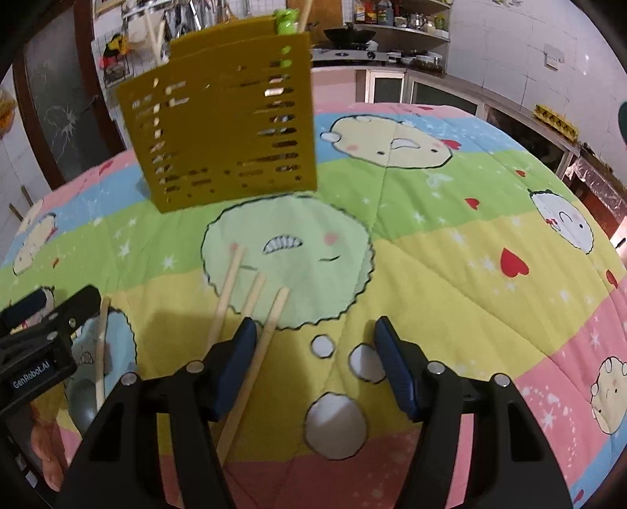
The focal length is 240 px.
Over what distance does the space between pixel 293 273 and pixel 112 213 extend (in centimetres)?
23.2

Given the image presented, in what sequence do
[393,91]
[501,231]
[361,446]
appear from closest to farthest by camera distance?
[361,446] < [501,231] < [393,91]

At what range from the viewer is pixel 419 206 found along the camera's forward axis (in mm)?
172

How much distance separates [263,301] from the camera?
13.1 cm

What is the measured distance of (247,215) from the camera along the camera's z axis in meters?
0.176

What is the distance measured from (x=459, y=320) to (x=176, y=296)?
16.9 centimetres

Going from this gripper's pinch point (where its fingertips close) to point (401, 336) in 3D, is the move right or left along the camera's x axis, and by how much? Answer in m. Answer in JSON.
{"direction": "right", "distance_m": 0.044}

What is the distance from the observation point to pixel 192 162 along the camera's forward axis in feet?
0.540

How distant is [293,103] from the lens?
0.145m

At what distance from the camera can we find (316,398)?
0.098 meters

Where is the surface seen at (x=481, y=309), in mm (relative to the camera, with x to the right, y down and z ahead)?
(99, 31, 116)

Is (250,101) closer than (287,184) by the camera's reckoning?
Yes

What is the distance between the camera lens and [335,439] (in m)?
0.084

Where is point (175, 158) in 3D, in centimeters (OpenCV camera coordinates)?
(-11.1, -7.9, 15.8)

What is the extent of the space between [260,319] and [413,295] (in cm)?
8.6

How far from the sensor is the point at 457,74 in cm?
118.5

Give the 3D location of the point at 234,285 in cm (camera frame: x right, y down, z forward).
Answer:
(-4.7, 1.7, 13.8)

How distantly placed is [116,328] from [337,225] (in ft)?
0.568

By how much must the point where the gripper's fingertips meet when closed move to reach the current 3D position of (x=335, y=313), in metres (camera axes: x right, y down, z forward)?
(0.010, -0.007, -0.004)

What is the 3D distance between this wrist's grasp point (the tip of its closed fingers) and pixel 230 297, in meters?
0.051

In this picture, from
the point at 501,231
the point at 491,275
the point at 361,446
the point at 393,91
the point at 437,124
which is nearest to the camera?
the point at 361,446

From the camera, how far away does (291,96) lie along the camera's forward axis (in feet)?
0.460

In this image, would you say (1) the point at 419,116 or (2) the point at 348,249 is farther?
(1) the point at 419,116

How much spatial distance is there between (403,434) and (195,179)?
0.726 feet

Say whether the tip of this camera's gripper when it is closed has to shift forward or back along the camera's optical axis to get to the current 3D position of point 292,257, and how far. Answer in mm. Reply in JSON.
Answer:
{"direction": "forward", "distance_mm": 20}

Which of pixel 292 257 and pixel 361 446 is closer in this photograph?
pixel 361 446

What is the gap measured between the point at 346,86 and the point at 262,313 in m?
1.357
